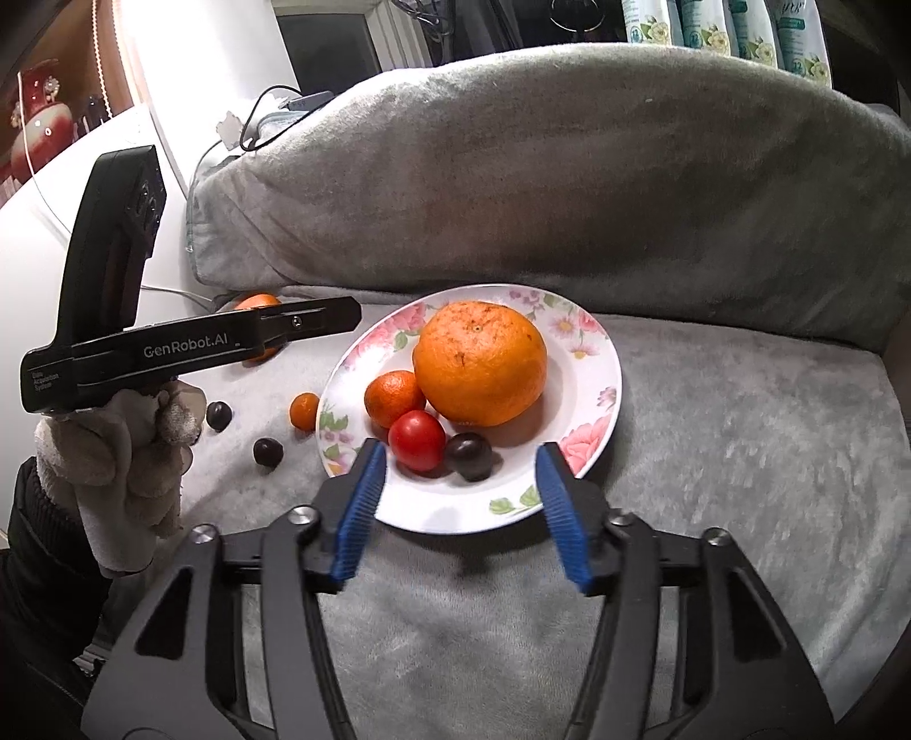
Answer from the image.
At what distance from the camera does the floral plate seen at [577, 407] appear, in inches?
about 7.0 in
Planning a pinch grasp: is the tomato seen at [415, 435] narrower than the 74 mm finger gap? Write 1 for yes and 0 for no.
1
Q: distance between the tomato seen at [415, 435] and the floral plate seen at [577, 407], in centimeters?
about 8.6 cm
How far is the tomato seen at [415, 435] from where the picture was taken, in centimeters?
about 17.5 cm
